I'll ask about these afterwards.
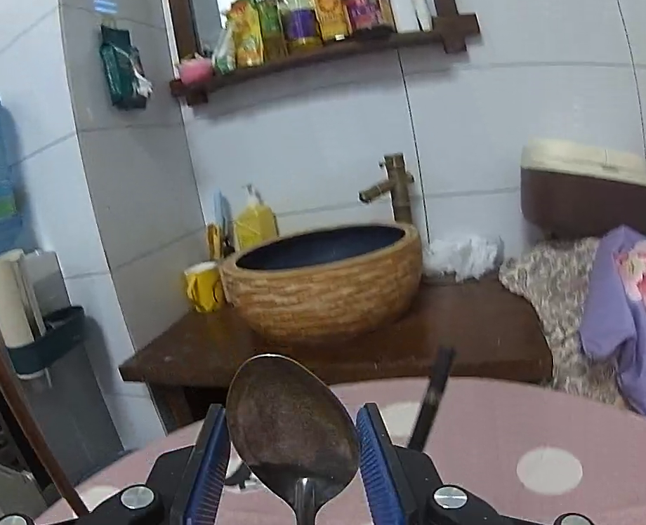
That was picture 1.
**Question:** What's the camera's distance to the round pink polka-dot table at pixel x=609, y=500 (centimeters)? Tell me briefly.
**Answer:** The camera is 28.6 cm from the round pink polka-dot table at pixel x=609, y=500.

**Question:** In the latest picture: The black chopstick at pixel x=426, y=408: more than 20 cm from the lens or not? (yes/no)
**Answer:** No

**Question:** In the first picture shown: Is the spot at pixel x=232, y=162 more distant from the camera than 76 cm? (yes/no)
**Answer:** Yes

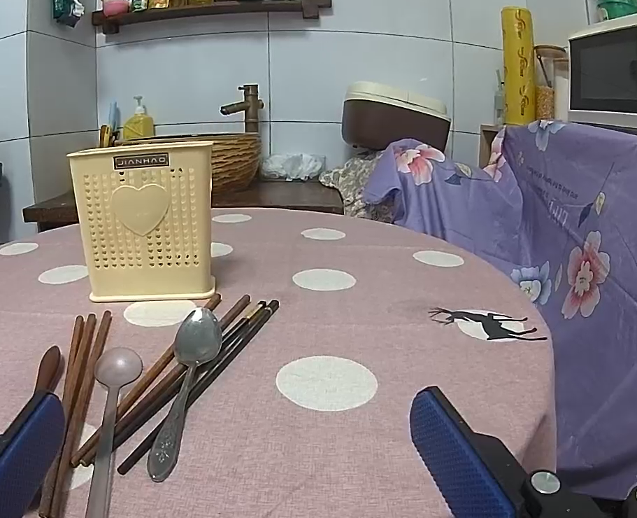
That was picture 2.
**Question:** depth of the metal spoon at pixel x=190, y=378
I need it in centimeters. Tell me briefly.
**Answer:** That's 27.3 cm.

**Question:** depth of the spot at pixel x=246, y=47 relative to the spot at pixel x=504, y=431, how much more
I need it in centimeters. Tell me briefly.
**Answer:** Just about 98.1 cm.

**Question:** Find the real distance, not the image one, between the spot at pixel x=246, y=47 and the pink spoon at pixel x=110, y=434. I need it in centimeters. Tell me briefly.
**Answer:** It's about 126.9 cm.

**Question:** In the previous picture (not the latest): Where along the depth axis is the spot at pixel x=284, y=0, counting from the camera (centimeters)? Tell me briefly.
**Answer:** Around 88.2 cm.

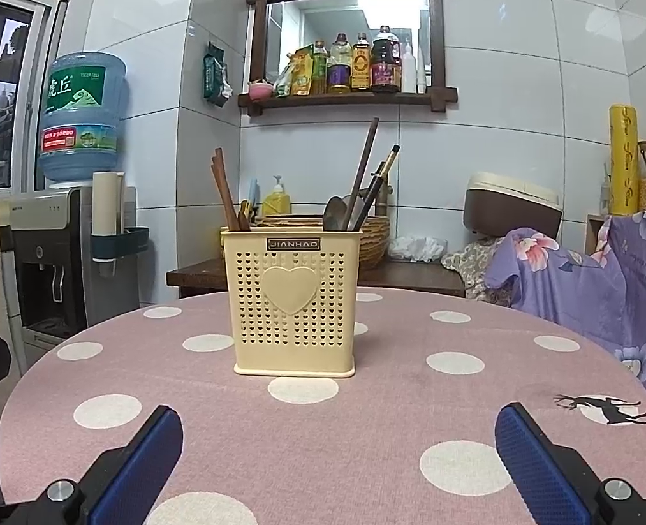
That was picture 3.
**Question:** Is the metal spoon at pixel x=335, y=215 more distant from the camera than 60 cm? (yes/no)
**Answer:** No

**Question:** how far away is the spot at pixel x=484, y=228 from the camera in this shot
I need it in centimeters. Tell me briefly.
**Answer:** The camera is 106.2 cm from the spot at pixel x=484, y=228.

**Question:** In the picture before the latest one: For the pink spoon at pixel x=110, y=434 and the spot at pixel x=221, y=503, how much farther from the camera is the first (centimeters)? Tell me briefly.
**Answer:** It's 3.1 cm farther away.

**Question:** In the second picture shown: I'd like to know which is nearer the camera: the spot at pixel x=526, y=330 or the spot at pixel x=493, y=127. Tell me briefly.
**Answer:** It looks like the spot at pixel x=526, y=330 is nearer.

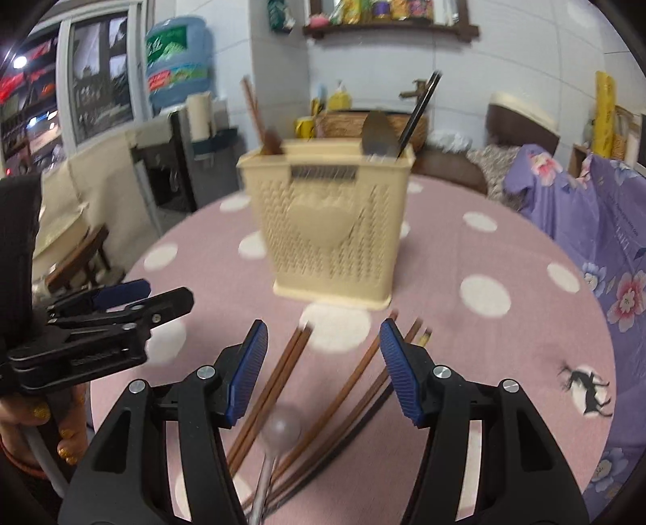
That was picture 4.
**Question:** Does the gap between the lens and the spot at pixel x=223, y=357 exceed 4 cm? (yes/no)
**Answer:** Yes

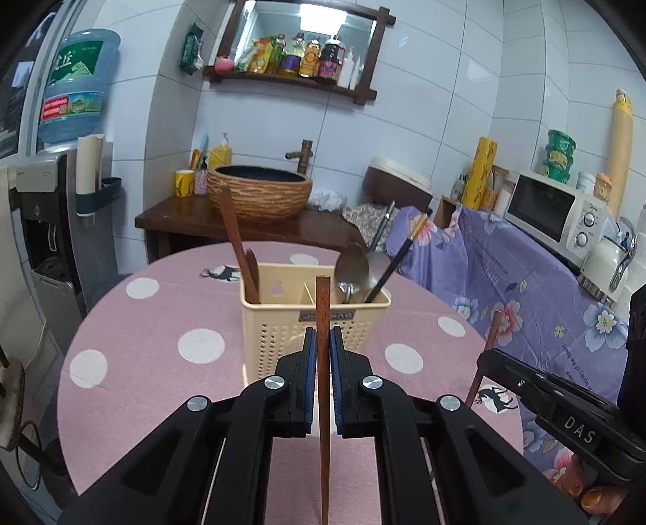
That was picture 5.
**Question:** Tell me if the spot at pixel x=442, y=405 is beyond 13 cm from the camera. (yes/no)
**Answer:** No

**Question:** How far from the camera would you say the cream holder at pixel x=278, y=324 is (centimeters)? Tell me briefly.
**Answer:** 20.7 cm or so.

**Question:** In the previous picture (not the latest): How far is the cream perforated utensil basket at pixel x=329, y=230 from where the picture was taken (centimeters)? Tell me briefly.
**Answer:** 20.7 cm, roughly.

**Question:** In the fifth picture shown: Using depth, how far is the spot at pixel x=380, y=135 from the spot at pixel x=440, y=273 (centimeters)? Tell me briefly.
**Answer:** Roughly 68.8 cm.

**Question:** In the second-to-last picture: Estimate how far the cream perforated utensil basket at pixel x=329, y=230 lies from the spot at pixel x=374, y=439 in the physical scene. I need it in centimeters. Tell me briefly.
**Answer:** Just about 17.4 cm.

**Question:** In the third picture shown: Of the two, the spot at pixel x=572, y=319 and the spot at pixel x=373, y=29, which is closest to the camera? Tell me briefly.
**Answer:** It's the spot at pixel x=572, y=319.

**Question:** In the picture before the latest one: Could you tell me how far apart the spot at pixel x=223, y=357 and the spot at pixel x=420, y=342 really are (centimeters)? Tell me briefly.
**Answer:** Around 18.5 cm.

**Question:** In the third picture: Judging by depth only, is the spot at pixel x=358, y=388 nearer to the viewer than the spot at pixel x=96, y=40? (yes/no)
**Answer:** Yes

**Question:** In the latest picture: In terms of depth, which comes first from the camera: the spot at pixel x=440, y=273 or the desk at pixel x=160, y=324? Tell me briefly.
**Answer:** The desk at pixel x=160, y=324 is closer.

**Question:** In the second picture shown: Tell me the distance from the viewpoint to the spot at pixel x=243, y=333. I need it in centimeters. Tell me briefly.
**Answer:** Maybe 34.8 cm.

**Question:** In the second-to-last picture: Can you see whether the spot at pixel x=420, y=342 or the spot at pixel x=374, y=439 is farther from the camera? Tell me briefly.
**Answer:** The spot at pixel x=420, y=342 is deeper.

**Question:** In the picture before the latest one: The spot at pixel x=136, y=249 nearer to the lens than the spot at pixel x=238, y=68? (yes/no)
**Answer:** No

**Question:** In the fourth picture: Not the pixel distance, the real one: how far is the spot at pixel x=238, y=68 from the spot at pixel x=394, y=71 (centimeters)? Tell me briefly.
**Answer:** Somewhere around 63.5 cm.

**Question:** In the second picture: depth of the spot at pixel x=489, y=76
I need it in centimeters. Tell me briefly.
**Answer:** I'd say 126.0 cm.

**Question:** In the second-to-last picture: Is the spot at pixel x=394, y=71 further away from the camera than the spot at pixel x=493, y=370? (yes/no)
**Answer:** Yes

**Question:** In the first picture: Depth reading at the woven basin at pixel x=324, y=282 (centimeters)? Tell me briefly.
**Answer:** It's 66.1 cm away.

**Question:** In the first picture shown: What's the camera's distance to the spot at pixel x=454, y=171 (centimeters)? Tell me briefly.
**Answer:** It's roughly 96.9 cm from the lens.

